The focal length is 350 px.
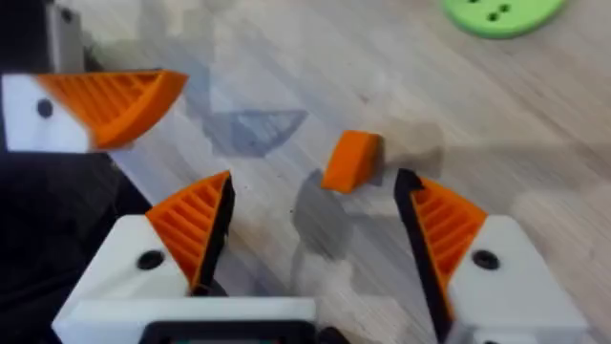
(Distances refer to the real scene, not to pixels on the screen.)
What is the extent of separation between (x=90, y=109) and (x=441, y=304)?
188mm

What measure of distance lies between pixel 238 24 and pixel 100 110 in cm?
19.3

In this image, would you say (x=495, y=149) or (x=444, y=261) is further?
(x=495, y=149)

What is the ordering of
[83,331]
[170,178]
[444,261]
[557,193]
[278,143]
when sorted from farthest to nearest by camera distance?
[170,178] > [278,143] > [557,193] > [444,261] > [83,331]

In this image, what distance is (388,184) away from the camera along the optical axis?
0.297 meters

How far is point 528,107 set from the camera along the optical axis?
26.0 cm

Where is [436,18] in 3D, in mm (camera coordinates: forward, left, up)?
(276, -100, 117)

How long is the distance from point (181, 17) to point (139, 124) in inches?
8.79

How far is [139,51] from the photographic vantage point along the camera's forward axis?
0.370 metres

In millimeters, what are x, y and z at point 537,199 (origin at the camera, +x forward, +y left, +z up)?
(262, -172, -24)

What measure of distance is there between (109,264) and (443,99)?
0.250 metres

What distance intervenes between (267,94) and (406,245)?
183 millimetres

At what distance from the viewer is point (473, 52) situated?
26.9 cm

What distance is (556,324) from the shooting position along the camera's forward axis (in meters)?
0.121

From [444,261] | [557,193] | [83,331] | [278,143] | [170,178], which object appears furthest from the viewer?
[170,178]

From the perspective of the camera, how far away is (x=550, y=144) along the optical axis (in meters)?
0.257

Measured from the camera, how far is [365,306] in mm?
312

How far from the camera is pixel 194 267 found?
15.4cm

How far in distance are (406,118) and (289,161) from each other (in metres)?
0.110

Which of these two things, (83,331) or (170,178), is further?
(170,178)

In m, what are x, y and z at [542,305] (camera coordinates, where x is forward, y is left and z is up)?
(0.129, -0.086, -0.051)

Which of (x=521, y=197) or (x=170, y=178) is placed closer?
(x=521, y=197)

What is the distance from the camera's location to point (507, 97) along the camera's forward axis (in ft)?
0.865
